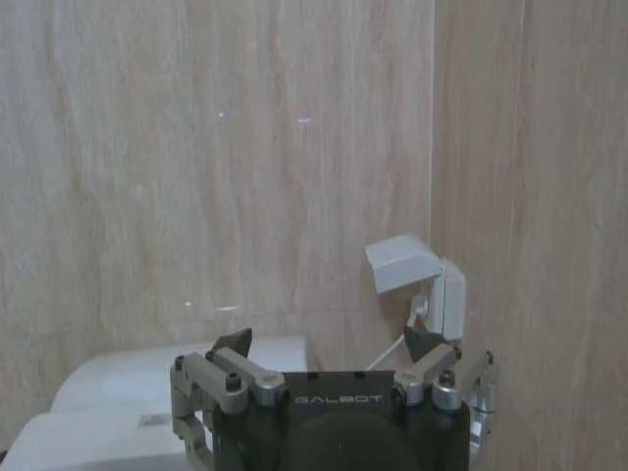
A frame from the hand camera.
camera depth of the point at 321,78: 0.588 meters
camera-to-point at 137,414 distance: 0.420 meters
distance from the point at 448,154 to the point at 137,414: 0.557 meters
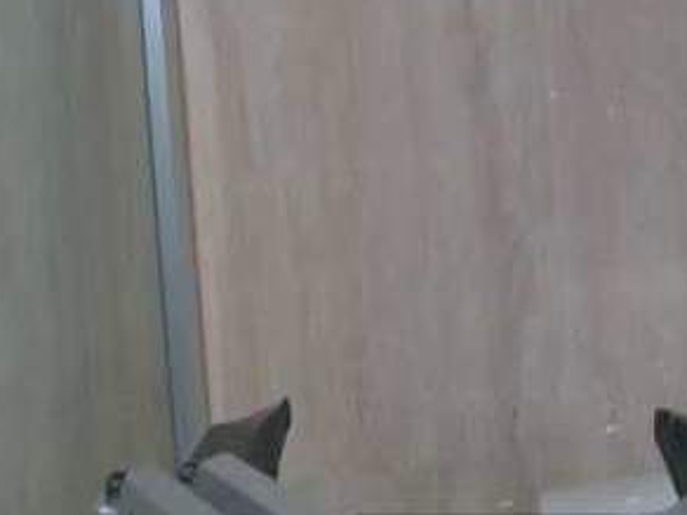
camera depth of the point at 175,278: 0.878 meters
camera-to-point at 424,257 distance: 0.856 meters
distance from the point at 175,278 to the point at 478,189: 0.343 meters
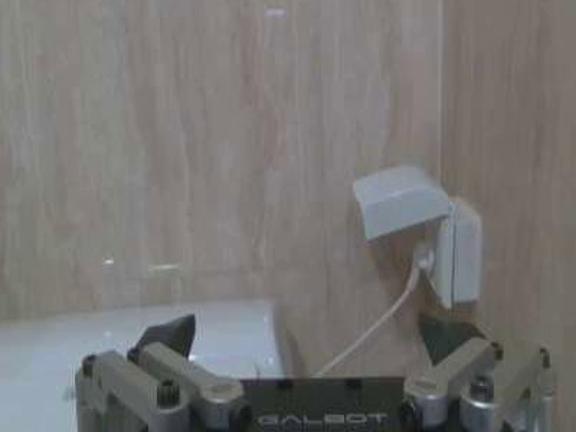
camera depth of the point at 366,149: 0.691 meters
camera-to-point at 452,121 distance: 0.638 meters
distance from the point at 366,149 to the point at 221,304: 0.271 meters
